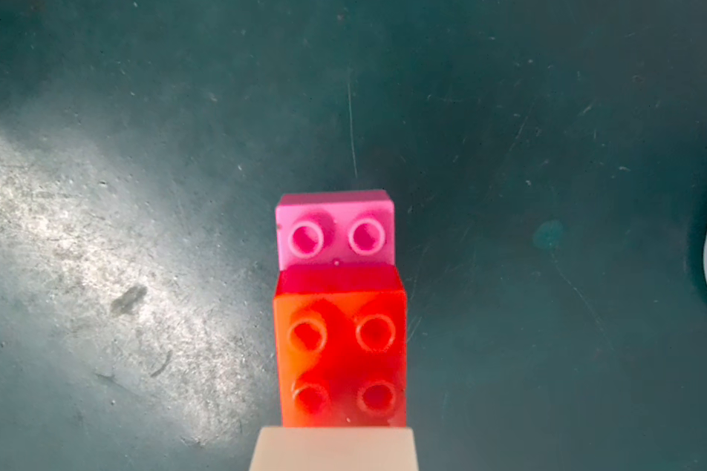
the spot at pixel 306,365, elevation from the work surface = 11.8 centimetres.
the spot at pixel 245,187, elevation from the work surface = 0.0 centimetres.
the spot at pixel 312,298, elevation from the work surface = 11.7 centimetres.
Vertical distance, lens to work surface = 23.5 centimetres.
